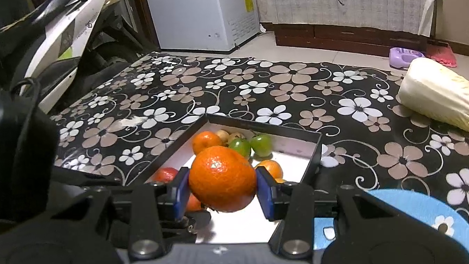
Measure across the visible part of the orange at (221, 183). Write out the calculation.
Physical span ≈ 3.2 cm
Endpoints: (210, 208), (236, 151)
Span in pixels = √((236 − 210)² + (208 − 151)²) = 63 px
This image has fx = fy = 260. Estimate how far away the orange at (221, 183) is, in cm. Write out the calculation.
Depth = focal length × physical span / span in pixels = 260 × 3.2 / 63 = 13.2 cm
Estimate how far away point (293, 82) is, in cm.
48.9
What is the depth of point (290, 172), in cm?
29.8
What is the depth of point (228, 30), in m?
1.927
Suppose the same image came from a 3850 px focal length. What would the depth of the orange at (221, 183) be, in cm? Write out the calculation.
Depth = focal length × physical span / span in pixels = 3850 × 3.2 / 63 = 195.6 cm
